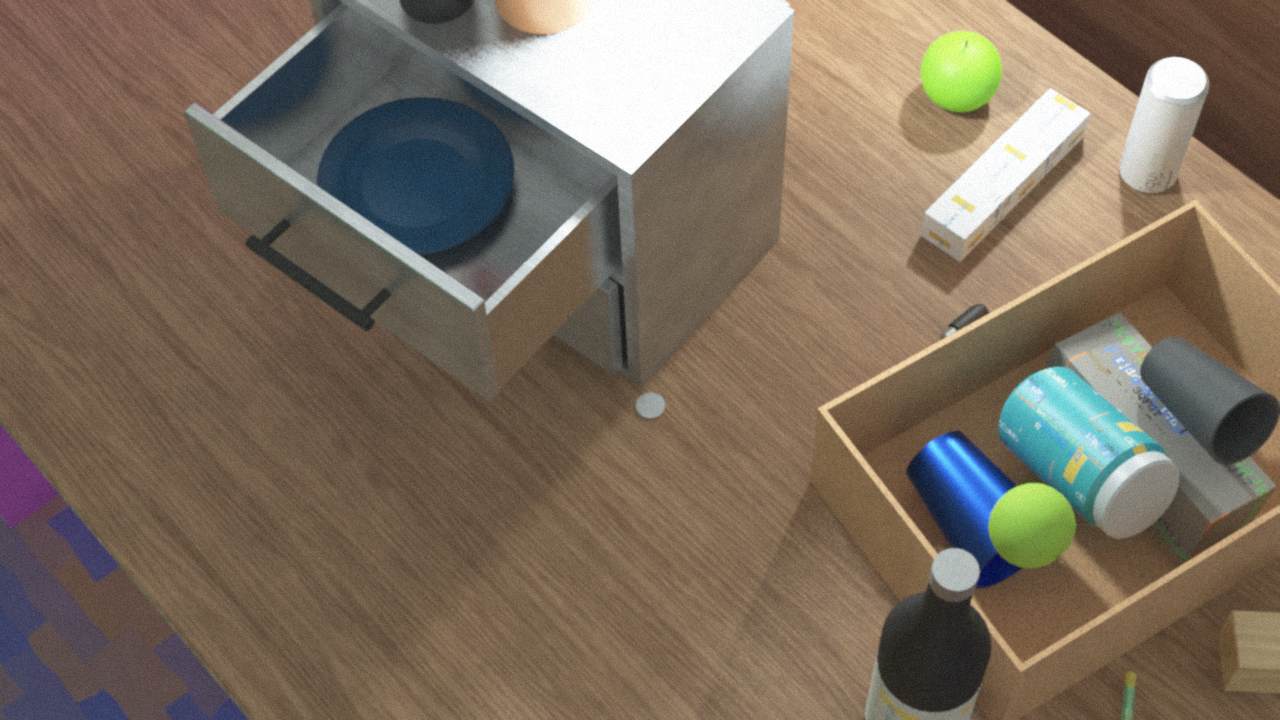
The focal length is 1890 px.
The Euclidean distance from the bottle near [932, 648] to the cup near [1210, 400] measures 0.34 m.
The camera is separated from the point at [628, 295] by 1.53 m.
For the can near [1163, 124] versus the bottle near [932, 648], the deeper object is the can.
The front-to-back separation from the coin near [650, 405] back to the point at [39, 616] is 0.91 m.
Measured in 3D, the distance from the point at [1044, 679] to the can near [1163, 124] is 0.52 m.
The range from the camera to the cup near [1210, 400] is 1.45 m.
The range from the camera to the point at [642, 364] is 1.61 m.
